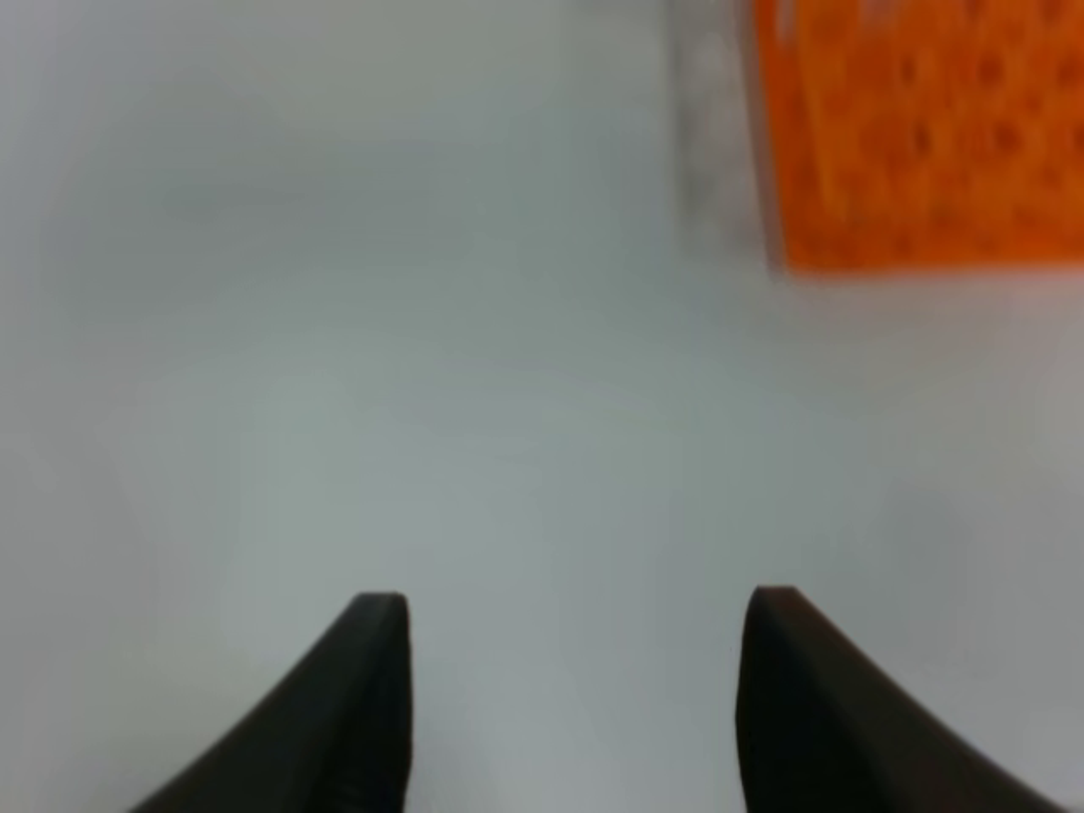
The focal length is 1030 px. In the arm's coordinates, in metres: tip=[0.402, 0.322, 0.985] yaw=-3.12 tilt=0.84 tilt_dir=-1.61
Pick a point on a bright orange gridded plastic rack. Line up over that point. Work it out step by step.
Bright orange gridded plastic rack: at (927, 117)
Spot straight below the gripper: (506, 806)
Error right in the image ≈ 0.148 m
Error up in the image ≈ 0.230 m
Image right, in the arm's axes = (cos(yaw), sin(yaw)) = (cos(-3.12), sin(-3.12)) = (-1.000, -0.022)
Image up, in the arm's axes = (-sin(yaw), cos(yaw)) = (0.022, -1.000)
Move = error right × image right + error up × image up = 0.148 × (-1.000, -0.022) + 0.230 × (0.022, -1.000) = (-0.143, -0.233) m
Target = tip + move = (0.402, 0.322) + (-0.143, -0.233) = (0.259, 0.089) m
Distance to move = √((-0.143)² + (-0.233)²) = 0.273 m
Lined up to begin with (within 0.02 m)? 0.273 ≥ 0.02, so no
